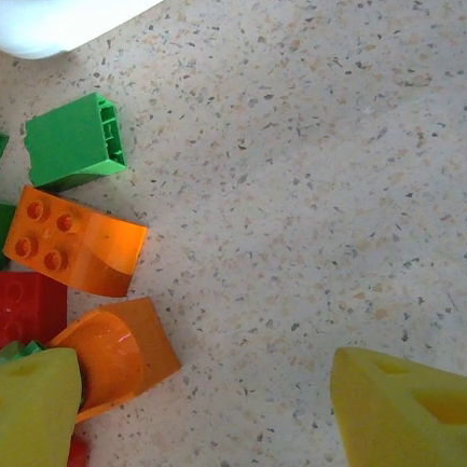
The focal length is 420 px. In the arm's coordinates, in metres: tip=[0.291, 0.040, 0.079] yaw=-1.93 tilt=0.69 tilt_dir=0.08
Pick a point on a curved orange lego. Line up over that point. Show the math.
Curved orange lego: at (122, 354)
Going straight down, the gripper lands at: (266, 331)
Gap right in the image ≈ -0.046 m
Gap up in the image ≈ -0.006 m
Image right, in the arm's axes = (cos(yaw), sin(yaw)) = (cos(-1.93), sin(-1.93)) = (-0.352, -0.936)
Image up, in the arm's axes = (-sin(yaw), cos(yaw)) = (0.936, -0.352)
Move = gap right × image right + gap up × image up = -0.046 × (-0.352, -0.936) + (-0.006) × (0.936, -0.352) = (0.011, 0.045) m
Target = tip + move = (0.291, 0.040) + (0.011, 0.045) = (0.302, 0.085) m
Distance to move = √(0.011² + 0.045²) = 0.046 m
Lined up already (within 0.02 m)? 0.046 ≥ 0.02, so no
